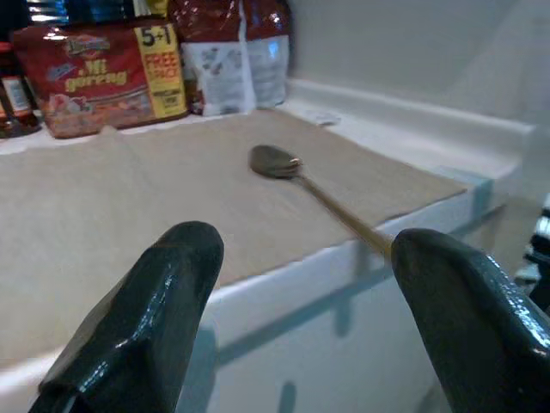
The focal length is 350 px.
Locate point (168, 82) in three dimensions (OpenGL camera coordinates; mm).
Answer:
(-147, 167, -466)

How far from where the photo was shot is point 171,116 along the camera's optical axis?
483 mm

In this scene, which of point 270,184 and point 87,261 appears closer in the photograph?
point 87,261

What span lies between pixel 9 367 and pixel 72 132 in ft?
1.158

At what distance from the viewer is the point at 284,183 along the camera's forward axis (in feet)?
0.961

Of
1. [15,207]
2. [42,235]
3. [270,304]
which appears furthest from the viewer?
[15,207]

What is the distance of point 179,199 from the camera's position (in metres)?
0.274

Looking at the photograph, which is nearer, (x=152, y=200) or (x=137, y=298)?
(x=137, y=298)

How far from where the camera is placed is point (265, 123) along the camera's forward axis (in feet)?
1.474

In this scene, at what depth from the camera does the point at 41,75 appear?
1.297ft

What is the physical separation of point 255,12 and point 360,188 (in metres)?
0.334

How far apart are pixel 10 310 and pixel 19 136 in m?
0.362

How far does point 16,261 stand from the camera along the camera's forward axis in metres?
0.209

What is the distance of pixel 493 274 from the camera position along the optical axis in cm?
6.9

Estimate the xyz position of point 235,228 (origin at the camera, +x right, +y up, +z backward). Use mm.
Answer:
(-29, -15, -236)

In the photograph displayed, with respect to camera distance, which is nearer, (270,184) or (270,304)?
(270,304)

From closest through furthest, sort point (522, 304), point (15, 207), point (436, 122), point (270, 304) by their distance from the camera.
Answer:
point (522, 304), point (270, 304), point (15, 207), point (436, 122)

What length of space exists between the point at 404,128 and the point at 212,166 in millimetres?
223

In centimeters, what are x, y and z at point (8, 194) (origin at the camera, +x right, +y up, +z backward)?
(-22.8, 1.0, -29.2)

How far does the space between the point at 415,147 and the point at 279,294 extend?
0.244 metres

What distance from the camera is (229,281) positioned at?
19.0 cm

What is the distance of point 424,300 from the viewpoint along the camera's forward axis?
0.087 meters

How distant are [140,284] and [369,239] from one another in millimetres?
175
